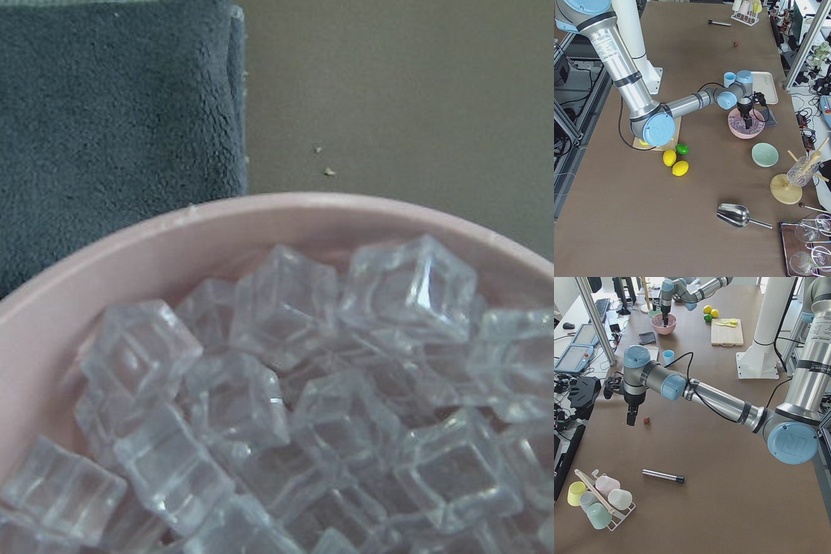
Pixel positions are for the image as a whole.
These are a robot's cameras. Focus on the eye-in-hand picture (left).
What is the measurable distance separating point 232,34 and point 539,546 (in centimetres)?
20.5

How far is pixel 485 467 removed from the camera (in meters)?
0.15

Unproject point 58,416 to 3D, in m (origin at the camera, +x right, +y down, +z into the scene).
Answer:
(-0.061, 0.039, 0.158)

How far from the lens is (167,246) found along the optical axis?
0.451ft

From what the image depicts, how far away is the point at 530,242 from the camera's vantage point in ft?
0.82

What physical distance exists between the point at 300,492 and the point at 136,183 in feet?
0.40

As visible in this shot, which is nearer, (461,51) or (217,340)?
(217,340)

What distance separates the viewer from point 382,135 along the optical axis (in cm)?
24.7

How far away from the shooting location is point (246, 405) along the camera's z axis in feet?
0.52

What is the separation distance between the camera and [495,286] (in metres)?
0.15

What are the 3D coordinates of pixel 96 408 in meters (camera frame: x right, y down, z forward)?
(-0.050, 0.036, 0.158)

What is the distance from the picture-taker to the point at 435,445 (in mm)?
156

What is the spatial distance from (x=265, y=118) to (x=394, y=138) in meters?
0.06

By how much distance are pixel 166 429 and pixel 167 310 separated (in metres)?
0.03

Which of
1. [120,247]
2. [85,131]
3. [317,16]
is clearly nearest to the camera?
[120,247]

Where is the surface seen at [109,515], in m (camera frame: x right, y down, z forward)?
(-0.046, 0.065, 0.156)

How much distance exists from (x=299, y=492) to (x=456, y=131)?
170 millimetres

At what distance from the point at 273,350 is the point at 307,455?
0.03 metres

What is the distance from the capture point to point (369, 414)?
0.16 meters

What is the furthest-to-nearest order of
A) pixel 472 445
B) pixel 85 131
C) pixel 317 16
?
pixel 317 16 > pixel 85 131 > pixel 472 445

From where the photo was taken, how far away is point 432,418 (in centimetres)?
15.8

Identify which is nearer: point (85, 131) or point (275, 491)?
point (275, 491)
